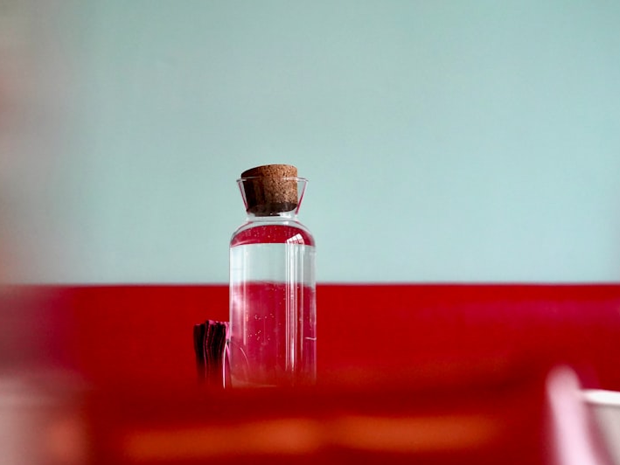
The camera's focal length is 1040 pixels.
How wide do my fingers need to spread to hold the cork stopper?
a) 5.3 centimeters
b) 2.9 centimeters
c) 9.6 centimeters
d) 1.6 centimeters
a
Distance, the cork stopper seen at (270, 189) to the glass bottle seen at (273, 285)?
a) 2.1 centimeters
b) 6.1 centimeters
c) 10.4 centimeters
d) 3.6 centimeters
c
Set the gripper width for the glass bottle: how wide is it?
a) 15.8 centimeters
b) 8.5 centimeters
b
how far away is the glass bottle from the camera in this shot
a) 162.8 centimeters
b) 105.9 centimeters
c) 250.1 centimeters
b
